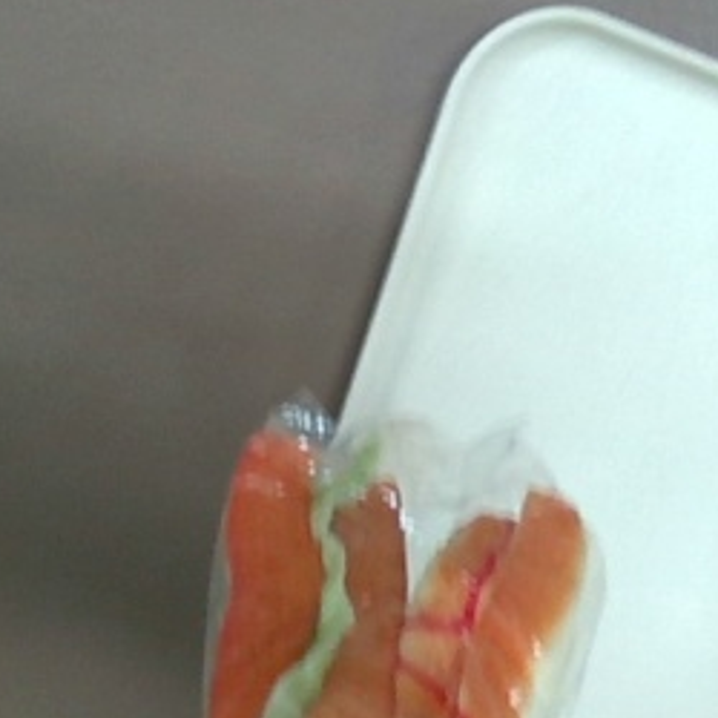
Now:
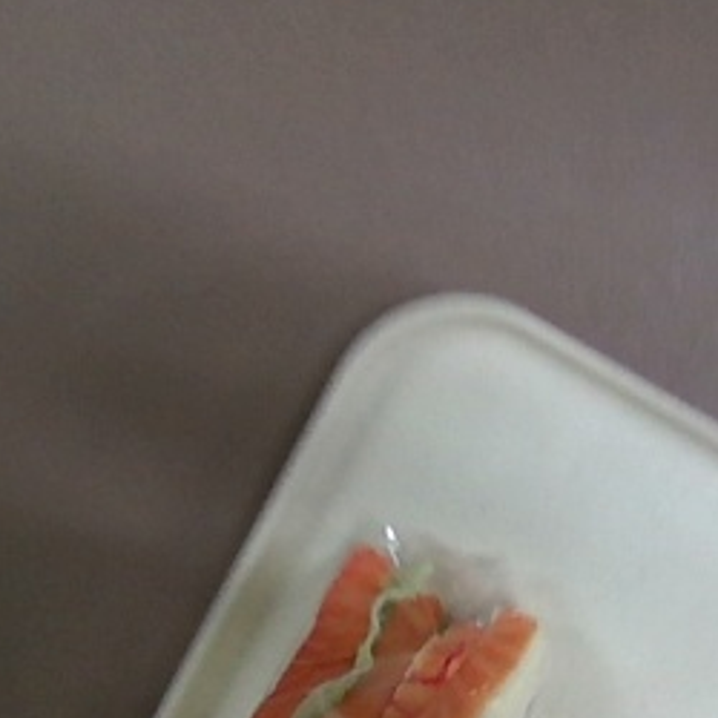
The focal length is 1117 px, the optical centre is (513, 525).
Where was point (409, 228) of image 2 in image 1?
out of view
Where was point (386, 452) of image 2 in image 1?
[497, 160]
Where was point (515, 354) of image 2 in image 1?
[595, 54]
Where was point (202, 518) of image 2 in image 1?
[352, 245]
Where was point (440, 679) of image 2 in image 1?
moved
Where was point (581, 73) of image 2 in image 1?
out of view
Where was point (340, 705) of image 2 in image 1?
moved
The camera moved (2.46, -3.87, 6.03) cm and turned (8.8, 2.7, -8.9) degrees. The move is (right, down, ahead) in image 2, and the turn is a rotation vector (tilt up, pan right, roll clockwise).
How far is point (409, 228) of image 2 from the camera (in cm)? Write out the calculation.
Match in image 1: out of view, so can't triangulate
Depth by eye ≈ 27.4 cm
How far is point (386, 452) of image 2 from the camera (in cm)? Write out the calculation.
Match in image 1: (497, 160)
Lens distortion: small
Corrected for the turn = (497, 160) rotated by (-8.8, -2.7, 8.9) degrees = (488, 339)
Disparity in y = 339 - 452 = -113 px
Pixels from centre = 339 - 525 = -186 px
Depth = (focal length * move down - pixels from centre * move ahead) / disparity = (1117 * (-3.87) - (-186) * 6.03) / (-113) = (-4322.79 - (-1121.58)) / (-113) = -3201.21 / (-113) = 28.3 cm
